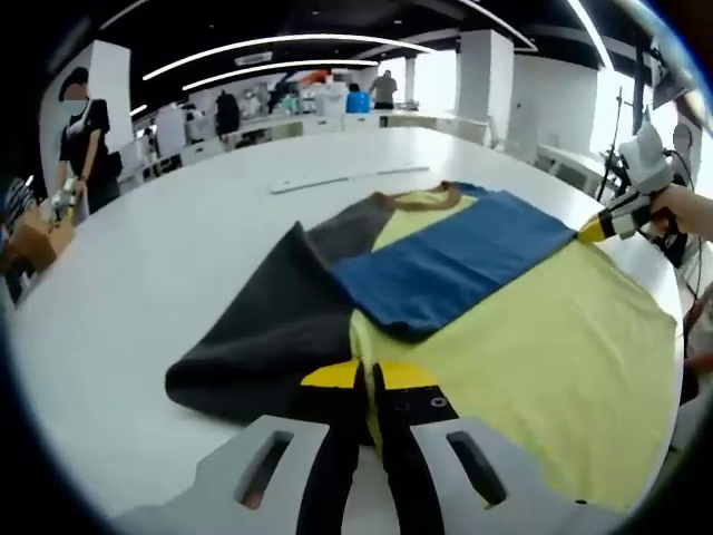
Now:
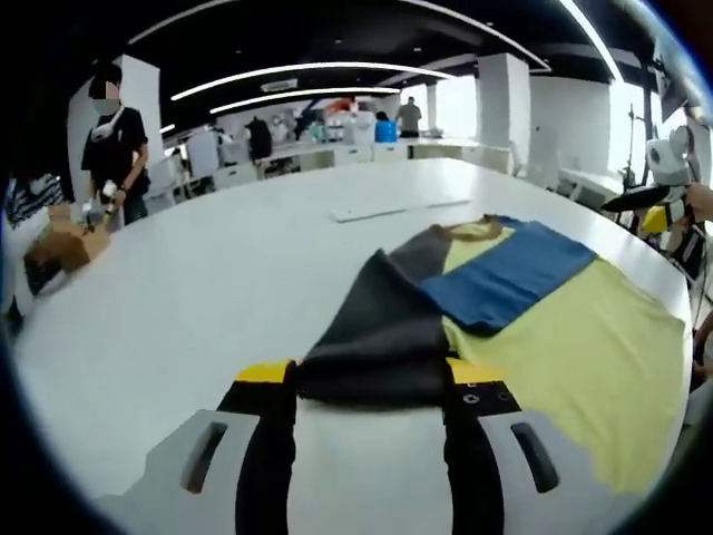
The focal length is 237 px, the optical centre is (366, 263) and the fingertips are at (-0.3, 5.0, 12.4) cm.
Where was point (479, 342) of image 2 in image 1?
[399, 350]
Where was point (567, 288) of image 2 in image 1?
[538, 273]
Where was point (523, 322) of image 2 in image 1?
[472, 319]
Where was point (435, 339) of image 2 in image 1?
[333, 345]
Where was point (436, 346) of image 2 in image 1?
[331, 354]
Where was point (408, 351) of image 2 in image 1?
[295, 359]
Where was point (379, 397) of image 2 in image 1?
[255, 413]
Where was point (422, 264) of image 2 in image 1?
[348, 240]
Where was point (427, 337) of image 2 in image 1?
[324, 341]
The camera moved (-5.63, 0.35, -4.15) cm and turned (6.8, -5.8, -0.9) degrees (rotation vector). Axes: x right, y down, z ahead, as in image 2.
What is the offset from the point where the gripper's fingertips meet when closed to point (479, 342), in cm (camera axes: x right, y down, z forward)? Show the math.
Same point in image 1: (399, 350)
Lens distortion: too large to triangulate
Depth ≈ 16.2 cm
Right of the camera ≈ 8.8 cm
Down from the camera ≈ 6.1 cm
Offset = (right, down, depth) - fingertips = (8.8, 6.1, 16.2) - (-0.3, 5.0, 12.4) = (9.1, 1.1, 3.8) cm
Between the fingers? no
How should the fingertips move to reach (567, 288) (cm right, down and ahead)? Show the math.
Same point in image 1: (538, 273)
Lens distortion: too large to triangulate
Depth ≈ 20.0 cm
Right of the camera ≈ 23.3 cm
Down from the camera ≈ 2.8 cm
Offset = (right, down, depth) - fingertips = (23.3, 2.8, 20.0) - (-0.3, 5.0, 12.4) = (23.6, -2.2, 7.6) cm
Between the fingers? no
